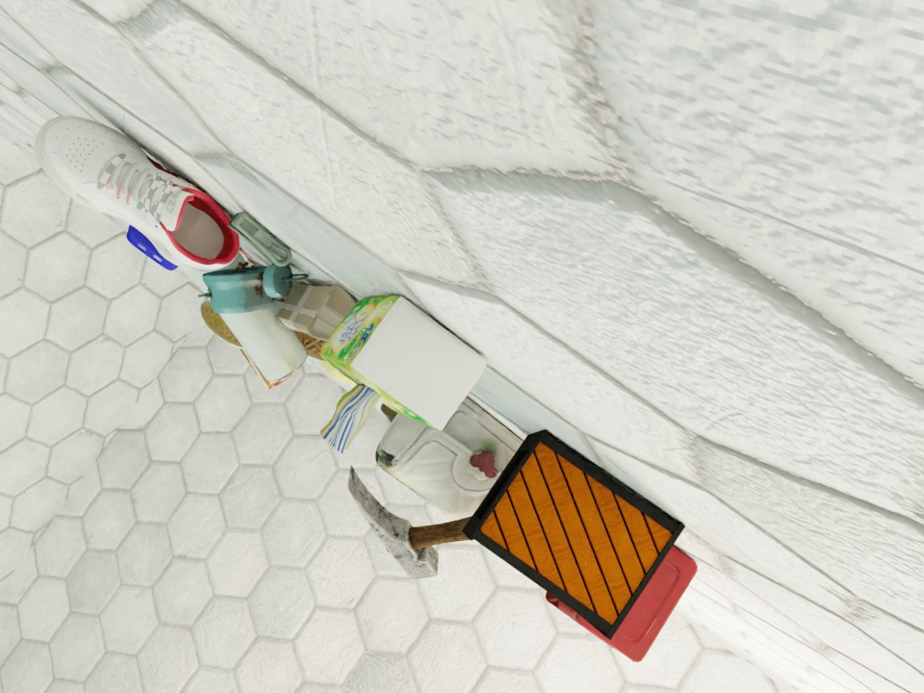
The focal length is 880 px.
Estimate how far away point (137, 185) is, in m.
0.888
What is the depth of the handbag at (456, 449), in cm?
115.8
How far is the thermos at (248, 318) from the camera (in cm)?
110.4
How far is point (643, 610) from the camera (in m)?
1.082
